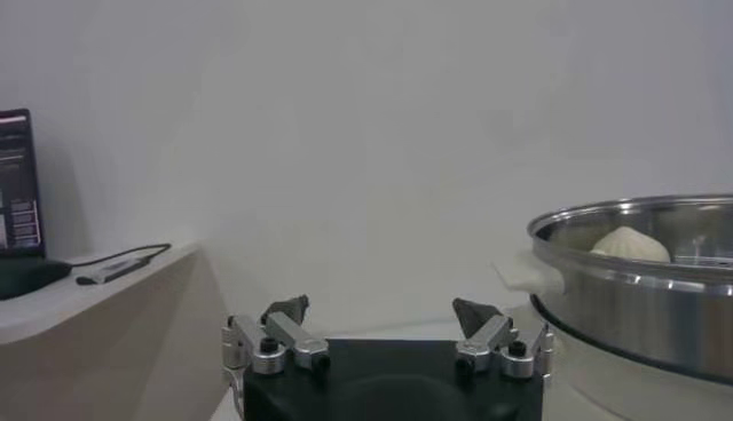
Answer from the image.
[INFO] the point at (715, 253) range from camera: 40 cm
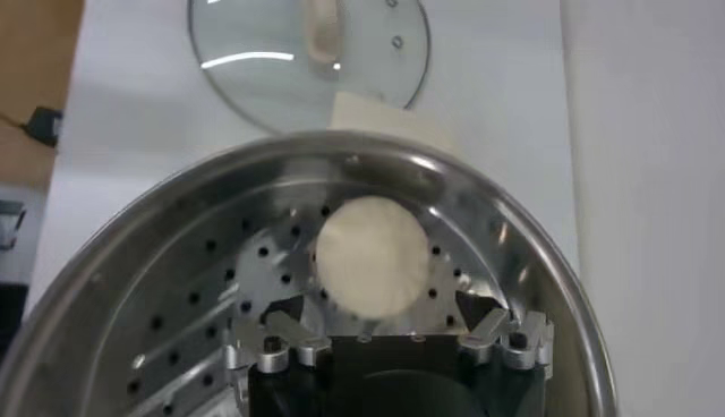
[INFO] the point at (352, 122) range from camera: 21 cm
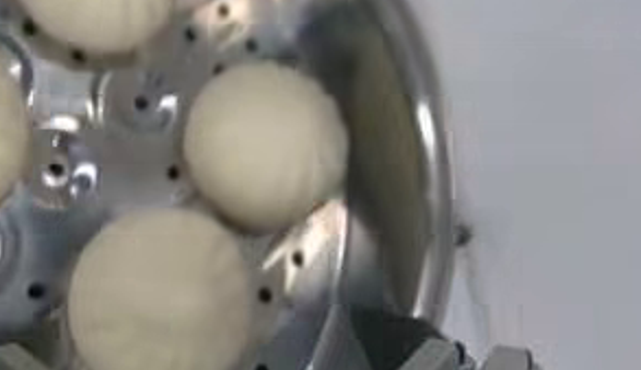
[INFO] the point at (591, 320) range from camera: 50 cm
